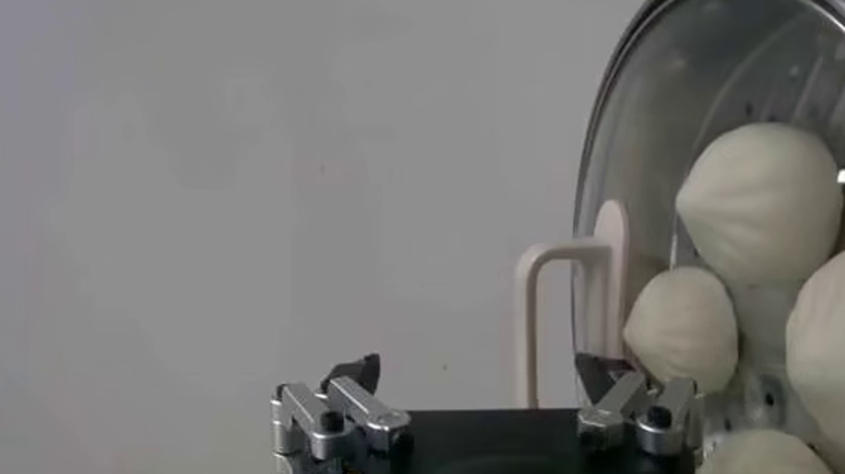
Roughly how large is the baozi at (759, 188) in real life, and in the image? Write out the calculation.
Physical size ~ 7.3 cm
Edge pixels: (759, 123), (759, 282)
Size in the image = 282 - 123 = 159 px
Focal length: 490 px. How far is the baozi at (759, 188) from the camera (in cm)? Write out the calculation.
Depth = focal length * physical size / size in the image = 490 * 7.3 / 159 = 22.5 cm
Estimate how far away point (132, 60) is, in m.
0.55
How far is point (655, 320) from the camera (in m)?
0.30
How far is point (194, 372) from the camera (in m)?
0.55
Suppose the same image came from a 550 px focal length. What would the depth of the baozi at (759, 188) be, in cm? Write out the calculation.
Depth = focal length * physical size / size in the image = 550 * 7.3 / 159 = 25.3 cm
